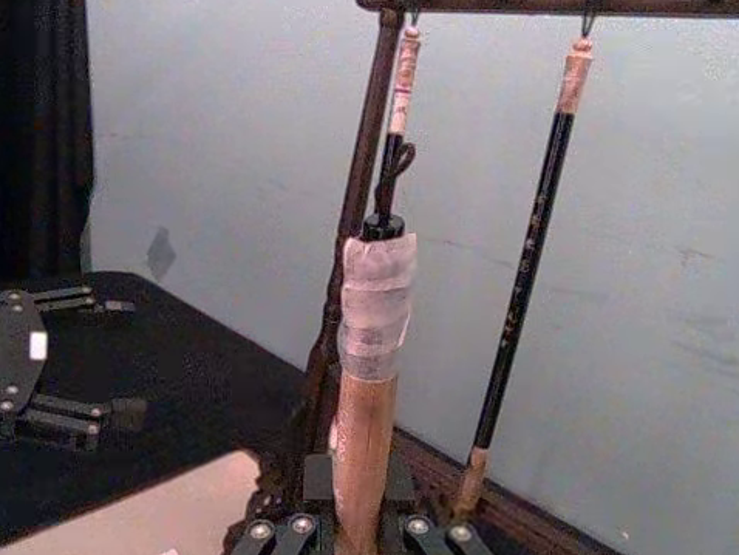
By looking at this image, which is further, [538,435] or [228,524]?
[538,435]

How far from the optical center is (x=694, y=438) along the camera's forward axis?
0.408 metres

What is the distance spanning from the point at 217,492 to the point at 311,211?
290 millimetres

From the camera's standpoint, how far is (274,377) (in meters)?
0.612

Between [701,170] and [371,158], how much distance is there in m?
0.210

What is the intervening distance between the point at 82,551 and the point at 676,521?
38.6cm

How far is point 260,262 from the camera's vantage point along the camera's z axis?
67.2cm

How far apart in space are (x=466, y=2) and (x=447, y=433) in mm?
366

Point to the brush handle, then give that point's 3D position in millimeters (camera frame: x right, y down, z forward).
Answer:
[367, 416], at (-1, 29, 126)

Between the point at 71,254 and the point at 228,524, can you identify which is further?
the point at 71,254

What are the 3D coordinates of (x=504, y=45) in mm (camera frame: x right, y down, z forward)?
(99, -172, 457)

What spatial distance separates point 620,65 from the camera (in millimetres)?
407

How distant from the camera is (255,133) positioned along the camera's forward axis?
647 millimetres

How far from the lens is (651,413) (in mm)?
423

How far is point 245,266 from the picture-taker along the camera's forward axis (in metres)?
0.690

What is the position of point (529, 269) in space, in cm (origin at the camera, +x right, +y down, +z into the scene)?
(6.8, -0.3, 26.4)

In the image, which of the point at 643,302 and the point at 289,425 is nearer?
the point at 289,425

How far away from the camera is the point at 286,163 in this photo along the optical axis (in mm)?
623
